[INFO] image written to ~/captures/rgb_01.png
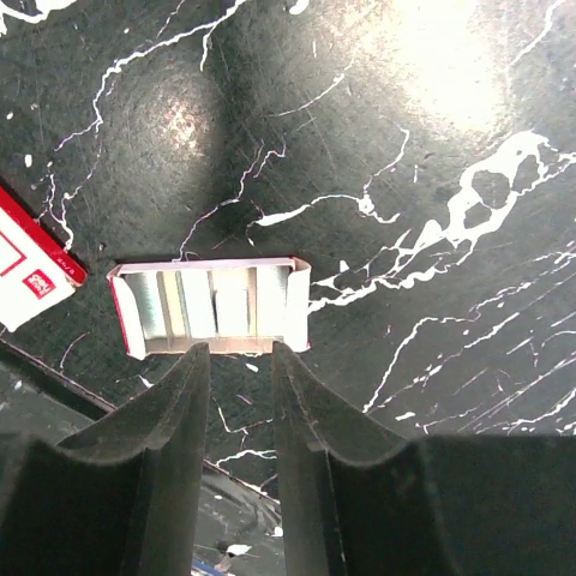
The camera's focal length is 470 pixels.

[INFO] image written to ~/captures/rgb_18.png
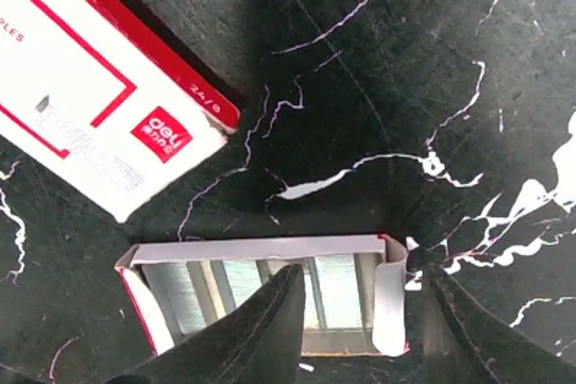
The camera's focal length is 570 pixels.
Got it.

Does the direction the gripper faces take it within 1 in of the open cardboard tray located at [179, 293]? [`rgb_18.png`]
No
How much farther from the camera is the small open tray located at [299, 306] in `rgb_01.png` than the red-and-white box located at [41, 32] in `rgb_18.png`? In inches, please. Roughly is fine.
3
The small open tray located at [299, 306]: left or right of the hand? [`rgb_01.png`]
right
